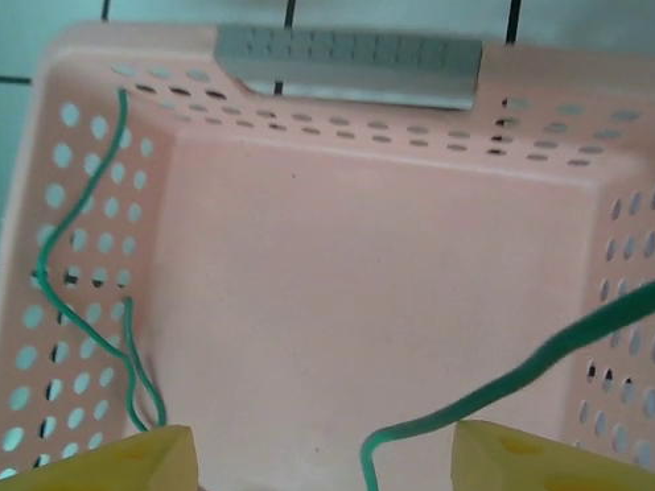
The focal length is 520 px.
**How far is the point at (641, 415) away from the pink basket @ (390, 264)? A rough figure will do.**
11 cm

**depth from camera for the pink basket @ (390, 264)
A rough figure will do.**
22 cm

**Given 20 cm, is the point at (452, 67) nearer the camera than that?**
yes

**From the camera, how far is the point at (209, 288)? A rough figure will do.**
24 cm

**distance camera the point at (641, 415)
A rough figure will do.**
15 cm

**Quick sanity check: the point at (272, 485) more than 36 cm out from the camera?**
no

